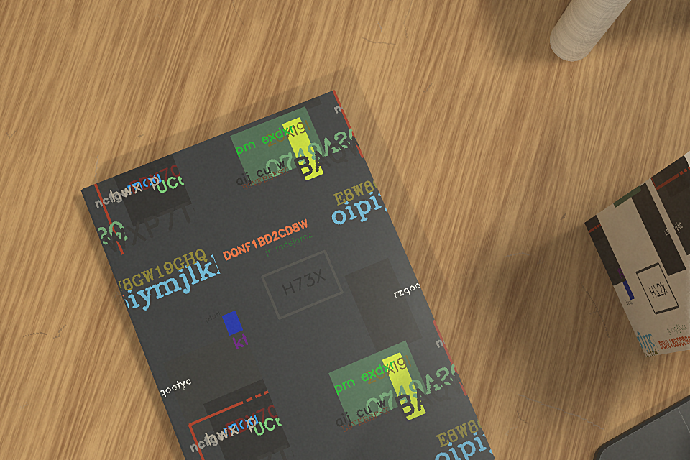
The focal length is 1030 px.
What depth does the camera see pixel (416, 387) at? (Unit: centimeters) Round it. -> Approximately 53 centimetres
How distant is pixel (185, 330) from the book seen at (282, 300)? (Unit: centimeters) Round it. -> Approximately 5 centimetres
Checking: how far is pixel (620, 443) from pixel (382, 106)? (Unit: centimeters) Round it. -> Approximately 22 centimetres
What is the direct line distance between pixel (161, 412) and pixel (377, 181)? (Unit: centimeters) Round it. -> Approximately 17 centimetres
